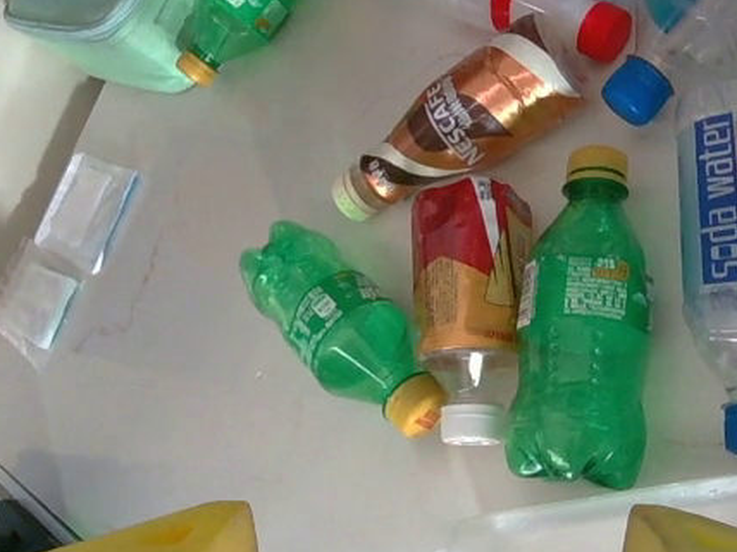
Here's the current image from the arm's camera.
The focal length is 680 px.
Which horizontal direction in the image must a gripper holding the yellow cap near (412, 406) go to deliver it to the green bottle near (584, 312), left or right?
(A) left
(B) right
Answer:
(B) right
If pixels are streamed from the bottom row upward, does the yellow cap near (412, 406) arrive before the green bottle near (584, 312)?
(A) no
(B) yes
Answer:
(B) yes
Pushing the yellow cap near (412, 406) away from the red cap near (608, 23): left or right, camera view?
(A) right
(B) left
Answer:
(B) left
